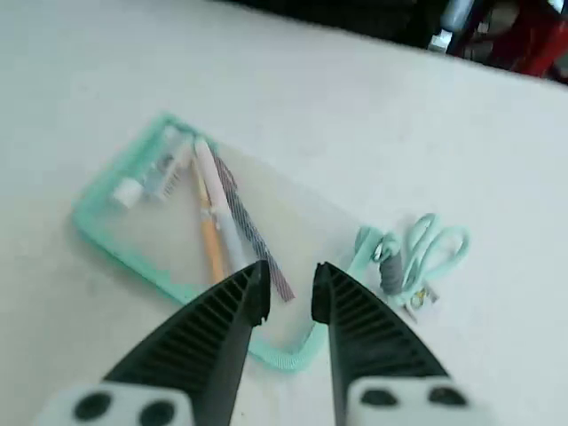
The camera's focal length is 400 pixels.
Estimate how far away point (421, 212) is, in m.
0.372
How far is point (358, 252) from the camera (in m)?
0.344
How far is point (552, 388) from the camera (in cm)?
30.6
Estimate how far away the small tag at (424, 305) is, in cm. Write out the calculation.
True span ≈ 1.9 cm
Opposite edges: (414, 295), (431, 312)
Span in the image = √((431 − 414)² + (312 − 295)²) = 24 px
Distance = focal length × true span / span in the image = 400 × 1.9 / 24 = 31.7 cm
